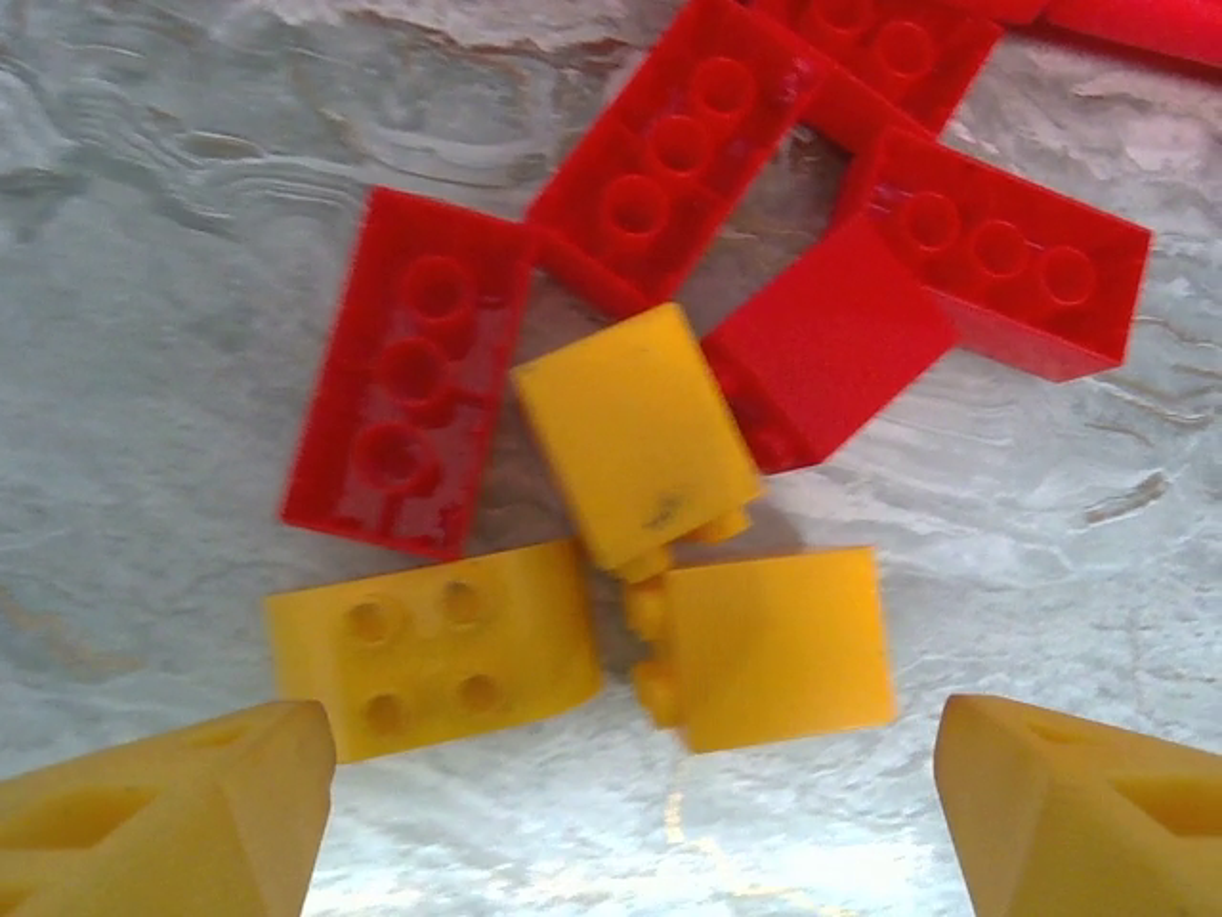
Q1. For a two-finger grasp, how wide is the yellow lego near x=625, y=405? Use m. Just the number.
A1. 0.03

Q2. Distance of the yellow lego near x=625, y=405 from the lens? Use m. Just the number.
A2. 0.13

